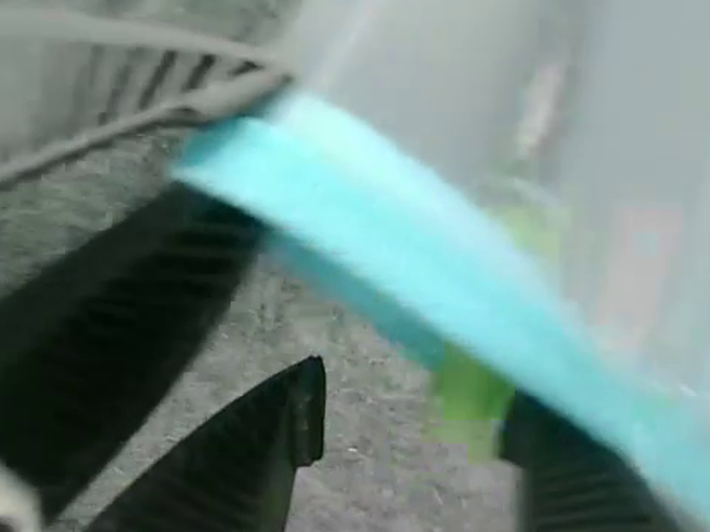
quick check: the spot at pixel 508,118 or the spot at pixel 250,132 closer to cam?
That's the spot at pixel 250,132.
